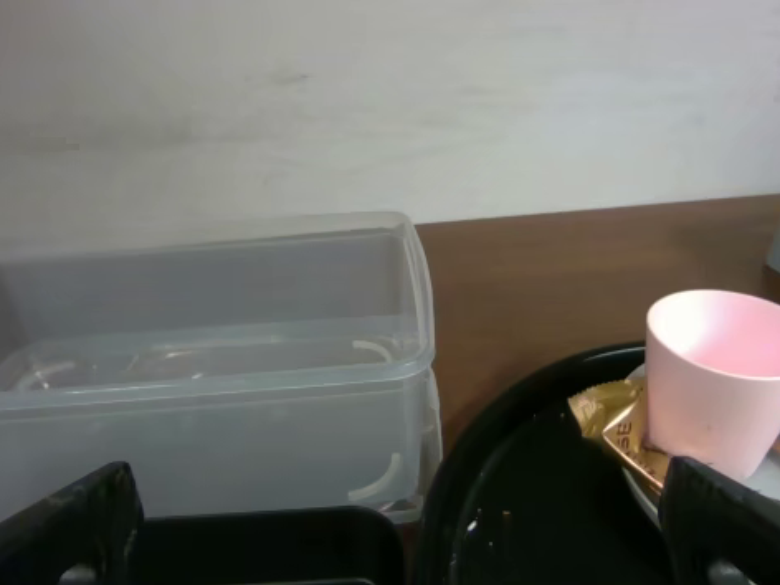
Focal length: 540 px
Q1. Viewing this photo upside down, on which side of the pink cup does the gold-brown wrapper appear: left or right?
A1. right

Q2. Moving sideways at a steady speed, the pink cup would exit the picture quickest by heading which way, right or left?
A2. right

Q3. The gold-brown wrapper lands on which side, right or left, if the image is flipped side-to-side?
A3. left

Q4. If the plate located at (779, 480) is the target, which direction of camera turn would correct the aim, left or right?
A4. right

